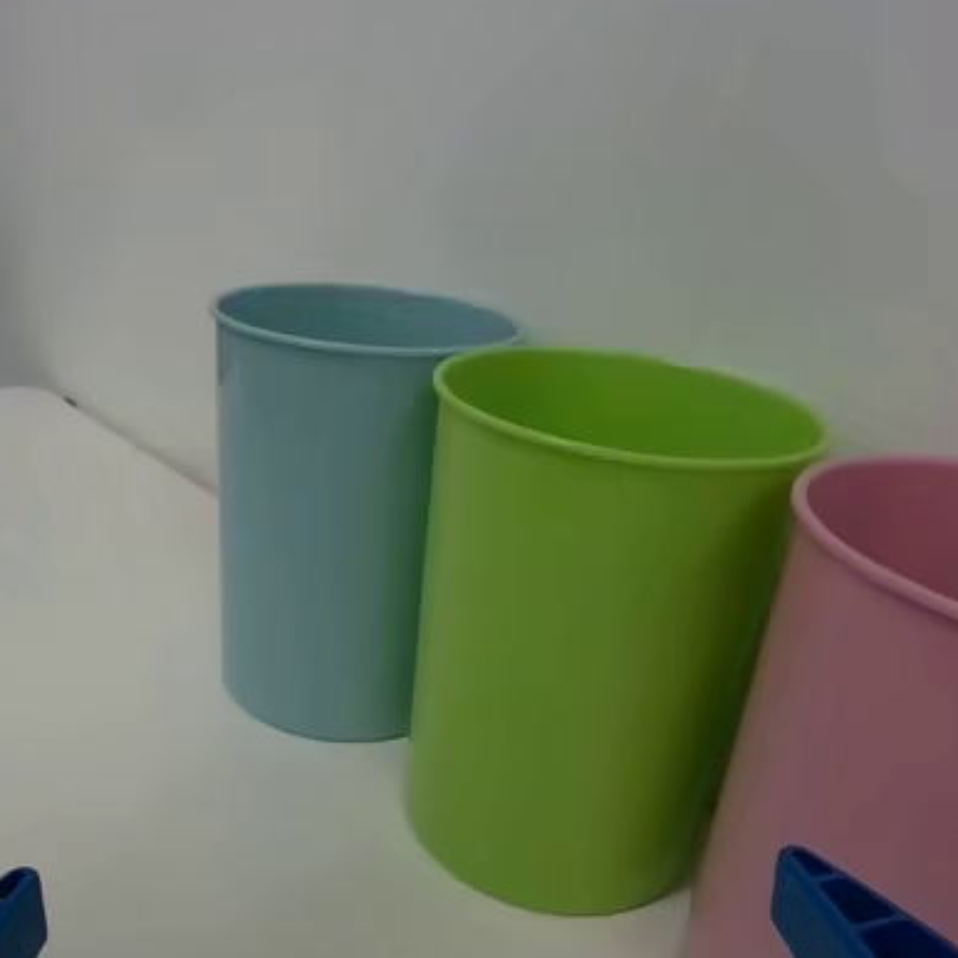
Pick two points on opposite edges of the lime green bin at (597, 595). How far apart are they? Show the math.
Real size ≈ 26.5 cm
Opposite edges: (595, 912), (633, 354)
Size in pixels = √((633 − 595)² + (912 − 354)²) = 559 px
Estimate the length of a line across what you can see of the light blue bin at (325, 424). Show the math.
Real size ≈ 26.2 cm
Opposite edges: (365, 288), (365, 738)
Size in pixels = 738 − 288 = 450 px
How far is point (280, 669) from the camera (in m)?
0.535
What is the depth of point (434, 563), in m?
0.426
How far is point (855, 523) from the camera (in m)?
0.362
